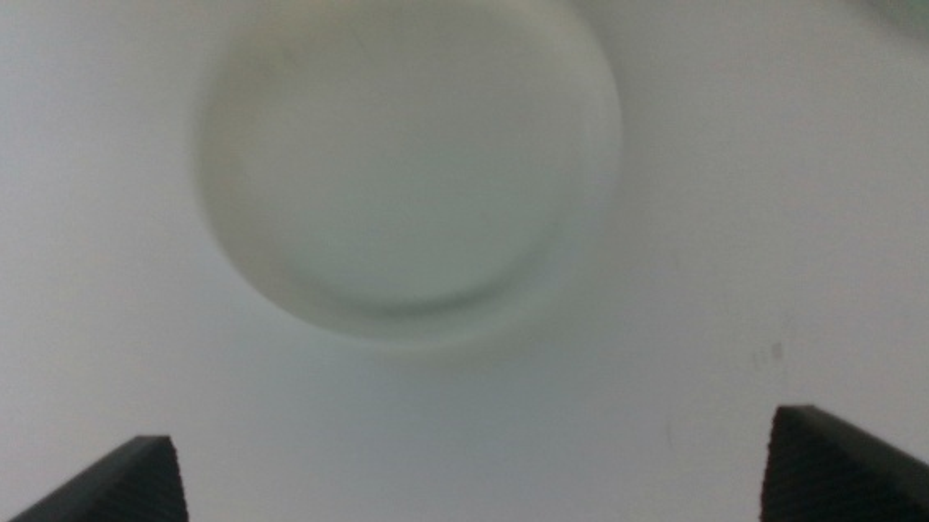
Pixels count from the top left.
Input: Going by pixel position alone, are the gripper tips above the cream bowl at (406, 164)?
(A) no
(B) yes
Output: (A) no
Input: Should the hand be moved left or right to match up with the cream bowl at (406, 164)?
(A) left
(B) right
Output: (A) left
